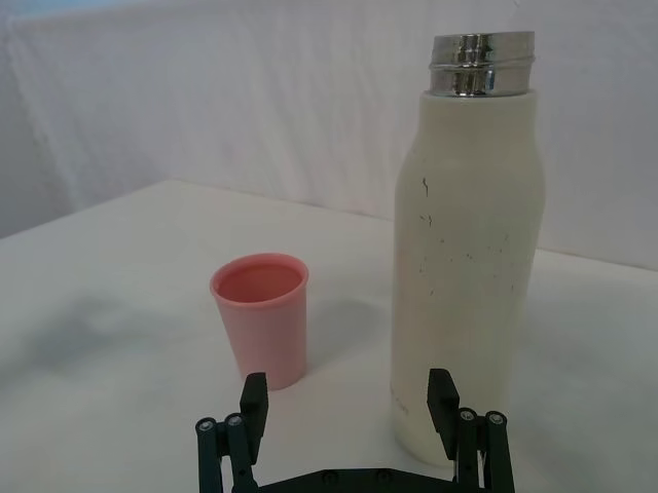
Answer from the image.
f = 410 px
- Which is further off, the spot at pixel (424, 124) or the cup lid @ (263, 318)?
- The cup lid @ (263, 318)
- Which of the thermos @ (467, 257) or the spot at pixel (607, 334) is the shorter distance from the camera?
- The thermos @ (467, 257)
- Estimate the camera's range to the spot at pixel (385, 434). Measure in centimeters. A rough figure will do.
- 26 cm
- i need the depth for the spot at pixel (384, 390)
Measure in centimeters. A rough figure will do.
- 29 cm
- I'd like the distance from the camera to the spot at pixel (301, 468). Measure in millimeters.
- 240 mm
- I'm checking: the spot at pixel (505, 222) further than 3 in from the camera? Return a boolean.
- True
